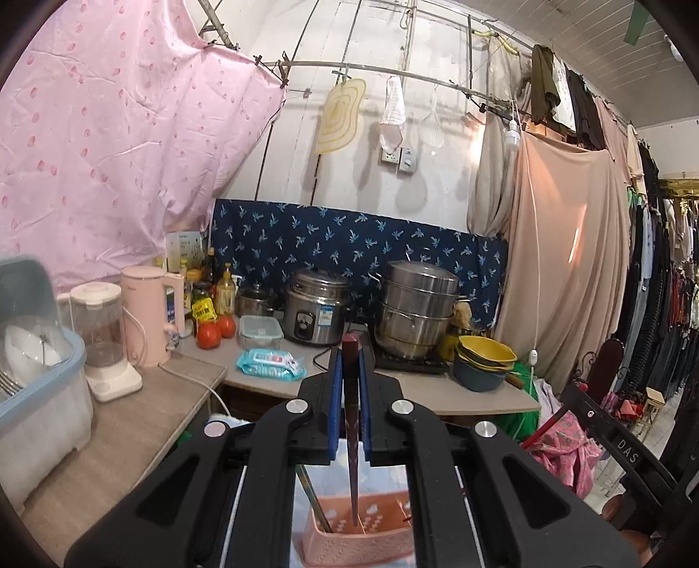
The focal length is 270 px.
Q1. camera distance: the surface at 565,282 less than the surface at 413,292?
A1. Nope.

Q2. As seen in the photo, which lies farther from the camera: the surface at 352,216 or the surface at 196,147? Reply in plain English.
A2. Of the pair the surface at 352,216 and the surface at 196,147, the one farther out is the surface at 352,216.

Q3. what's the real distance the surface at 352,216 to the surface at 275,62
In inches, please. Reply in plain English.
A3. The Euclidean distance from the surface at 352,216 to the surface at 275,62 measures 34.8 inches.

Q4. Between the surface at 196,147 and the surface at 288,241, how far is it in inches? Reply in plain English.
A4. The direct distance between the surface at 288,241 and the surface at 196,147 works out to 23.1 inches.

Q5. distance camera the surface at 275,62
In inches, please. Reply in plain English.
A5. The z-distance from the camera to the surface at 275,62 is 36.6 inches.

